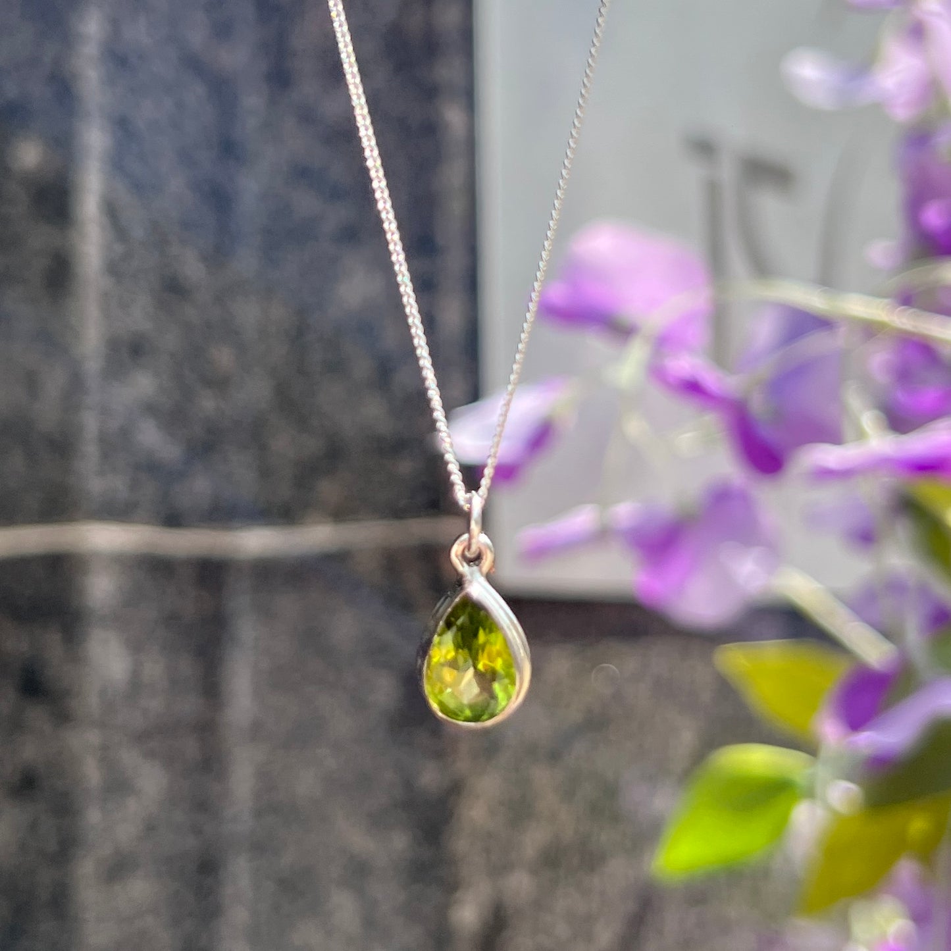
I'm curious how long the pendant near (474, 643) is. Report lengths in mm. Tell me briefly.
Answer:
close to 18 mm
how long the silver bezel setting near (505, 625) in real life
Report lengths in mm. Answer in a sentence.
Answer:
My estimate is 15 mm.
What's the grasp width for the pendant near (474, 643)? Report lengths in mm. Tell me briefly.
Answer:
The pendant near (474, 643): about 8 mm.
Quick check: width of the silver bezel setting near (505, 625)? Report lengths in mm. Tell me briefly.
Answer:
Approximately 8 mm.
